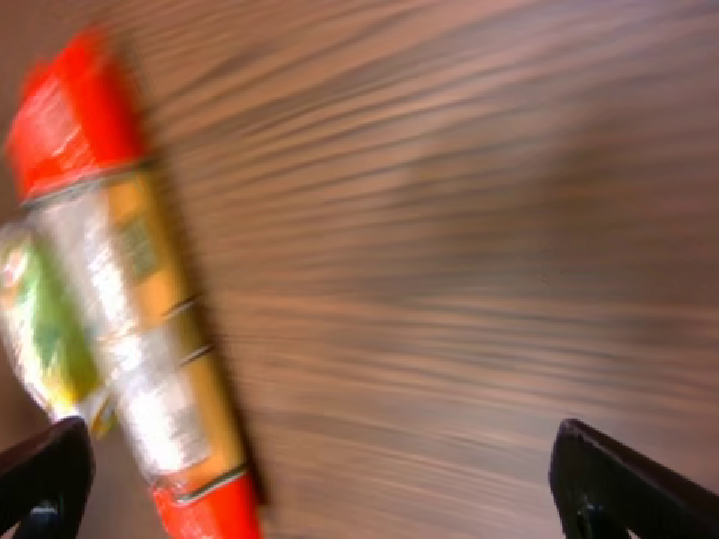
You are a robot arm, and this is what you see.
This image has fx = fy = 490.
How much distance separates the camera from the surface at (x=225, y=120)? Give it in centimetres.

23.2cm

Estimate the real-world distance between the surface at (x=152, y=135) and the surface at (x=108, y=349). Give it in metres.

0.116m

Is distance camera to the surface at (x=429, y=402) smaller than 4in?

no

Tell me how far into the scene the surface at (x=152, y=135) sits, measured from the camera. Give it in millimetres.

251mm

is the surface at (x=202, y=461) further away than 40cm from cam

no

